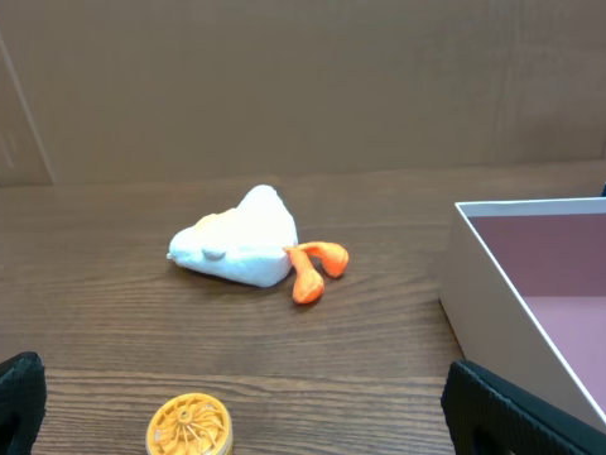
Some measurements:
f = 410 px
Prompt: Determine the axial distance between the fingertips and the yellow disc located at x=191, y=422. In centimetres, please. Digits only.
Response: 9.9

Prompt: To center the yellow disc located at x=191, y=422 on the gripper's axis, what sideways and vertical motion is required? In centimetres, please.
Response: left 3.4 and down 14.1

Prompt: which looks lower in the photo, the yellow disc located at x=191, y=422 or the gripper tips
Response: the yellow disc located at x=191, y=422

